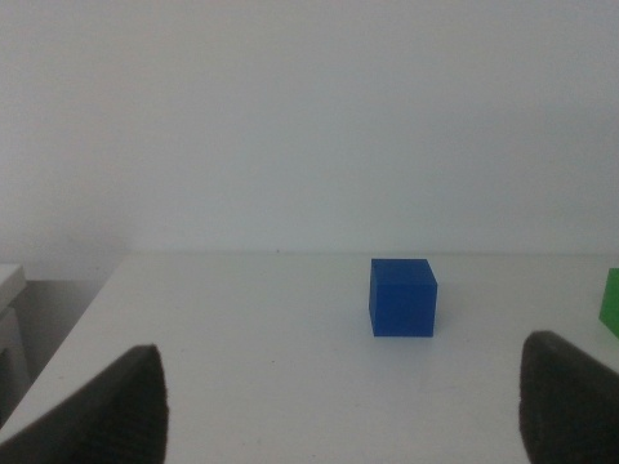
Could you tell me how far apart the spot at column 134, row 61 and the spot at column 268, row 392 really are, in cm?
About 35.8 cm
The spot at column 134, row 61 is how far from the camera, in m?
About 0.591 m
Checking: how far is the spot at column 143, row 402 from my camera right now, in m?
About 0.106 m
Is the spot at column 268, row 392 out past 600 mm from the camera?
No
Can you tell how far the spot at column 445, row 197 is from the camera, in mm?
About 632 mm
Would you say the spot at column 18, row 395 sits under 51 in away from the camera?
Yes
